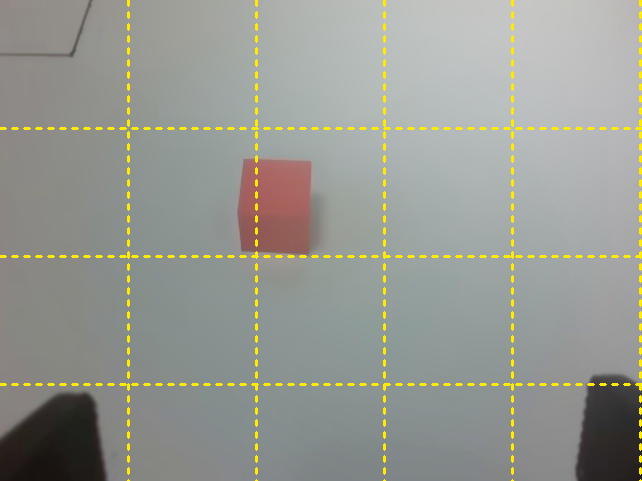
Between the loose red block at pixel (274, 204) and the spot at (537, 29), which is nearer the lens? The loose red block at pixel (274, 204).
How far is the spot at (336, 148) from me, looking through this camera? About 381 millimeters.
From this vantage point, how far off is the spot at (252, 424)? About 291 millimeters.
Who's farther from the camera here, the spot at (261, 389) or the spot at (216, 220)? The spot at (216, 220).
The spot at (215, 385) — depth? About 301 millimeters.
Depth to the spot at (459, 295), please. About 328 millimeters.
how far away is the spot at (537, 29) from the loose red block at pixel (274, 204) About 263 millimeters.
